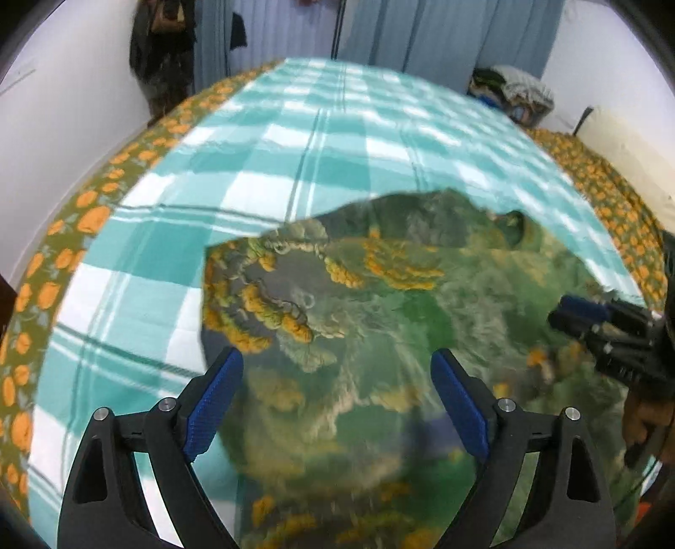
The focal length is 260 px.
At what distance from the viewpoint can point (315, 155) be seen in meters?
0.36

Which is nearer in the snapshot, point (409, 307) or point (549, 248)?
point (409, 307)

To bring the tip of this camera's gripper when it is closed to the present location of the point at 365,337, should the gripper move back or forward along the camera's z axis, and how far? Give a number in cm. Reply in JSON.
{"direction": "forward", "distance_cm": 4.6}

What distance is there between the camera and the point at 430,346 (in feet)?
0.59

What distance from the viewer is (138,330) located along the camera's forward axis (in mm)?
176

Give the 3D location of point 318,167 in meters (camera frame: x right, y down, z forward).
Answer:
(-0.023, -0.155, 0.341)

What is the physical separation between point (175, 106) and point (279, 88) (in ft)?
5.70

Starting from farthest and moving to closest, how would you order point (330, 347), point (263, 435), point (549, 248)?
1. point (549, 248)
2. point (330, 347)
3. point (263, 435)

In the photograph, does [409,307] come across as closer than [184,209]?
Yes

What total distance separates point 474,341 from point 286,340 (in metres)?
0.15

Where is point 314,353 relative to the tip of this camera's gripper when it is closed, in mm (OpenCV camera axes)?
(-13, 14, 35)

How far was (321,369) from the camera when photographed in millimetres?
159

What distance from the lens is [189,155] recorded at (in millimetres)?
333

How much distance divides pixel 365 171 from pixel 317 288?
0.23m

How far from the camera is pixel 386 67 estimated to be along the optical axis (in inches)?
60.21

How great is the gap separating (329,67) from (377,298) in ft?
3.89

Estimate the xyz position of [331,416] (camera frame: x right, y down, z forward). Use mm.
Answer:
(-2, 84, 143)

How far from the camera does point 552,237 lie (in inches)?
11.90

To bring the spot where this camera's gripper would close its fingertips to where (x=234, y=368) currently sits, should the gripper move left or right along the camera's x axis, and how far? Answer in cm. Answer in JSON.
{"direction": "left", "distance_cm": 4.3}

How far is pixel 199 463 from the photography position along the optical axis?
0.13m

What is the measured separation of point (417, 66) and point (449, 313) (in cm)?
215.4

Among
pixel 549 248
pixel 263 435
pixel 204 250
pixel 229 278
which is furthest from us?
pixel 549 248

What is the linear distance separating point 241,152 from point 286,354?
319 mm

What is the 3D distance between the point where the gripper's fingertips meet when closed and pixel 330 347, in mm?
40

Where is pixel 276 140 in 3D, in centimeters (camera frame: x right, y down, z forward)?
(-9.5, -22.5, 37.5)

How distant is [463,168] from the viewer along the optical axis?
1.428ft
